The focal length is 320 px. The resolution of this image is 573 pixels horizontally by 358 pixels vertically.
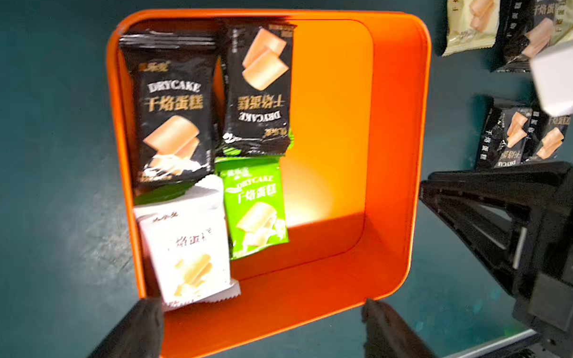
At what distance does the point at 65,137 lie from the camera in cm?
17.9

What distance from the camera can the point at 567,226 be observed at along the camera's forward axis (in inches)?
7.12

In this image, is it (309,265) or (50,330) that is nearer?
(50,330)

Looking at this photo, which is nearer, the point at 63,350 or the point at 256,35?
the point at 256,35

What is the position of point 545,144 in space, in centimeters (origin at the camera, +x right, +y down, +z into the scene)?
(25.6, -3.4, 33.3)

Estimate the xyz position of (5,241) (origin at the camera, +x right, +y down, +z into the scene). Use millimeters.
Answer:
(-170, 35, 185)

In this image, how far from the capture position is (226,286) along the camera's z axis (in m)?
0.215

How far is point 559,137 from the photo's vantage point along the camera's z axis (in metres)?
0.336

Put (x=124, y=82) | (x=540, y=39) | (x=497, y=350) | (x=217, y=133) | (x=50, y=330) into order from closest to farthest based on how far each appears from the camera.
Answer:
(x=124, y=82), (x=217, y=133), (x=50, y=330), (x=540, y=39), (x=497, y=350)

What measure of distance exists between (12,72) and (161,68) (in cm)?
8.4

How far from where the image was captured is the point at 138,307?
91 mm

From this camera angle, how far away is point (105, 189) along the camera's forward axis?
0.198 meters

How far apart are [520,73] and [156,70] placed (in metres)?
0.330

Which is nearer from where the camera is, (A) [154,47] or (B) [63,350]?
(A) [154,47]

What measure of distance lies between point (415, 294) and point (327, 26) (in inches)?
10.54

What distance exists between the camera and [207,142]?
0.590 feet

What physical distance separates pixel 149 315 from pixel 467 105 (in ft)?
0.999

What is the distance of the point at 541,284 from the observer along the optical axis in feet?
0.584

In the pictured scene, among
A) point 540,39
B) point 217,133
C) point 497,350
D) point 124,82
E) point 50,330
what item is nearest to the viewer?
point 124,82

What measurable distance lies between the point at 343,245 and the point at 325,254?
1.8cm

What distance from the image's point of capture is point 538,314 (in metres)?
0.182

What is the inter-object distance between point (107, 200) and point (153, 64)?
0.094m

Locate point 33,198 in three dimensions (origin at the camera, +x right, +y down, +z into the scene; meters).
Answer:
(-0.153, 0.011, 0.183)
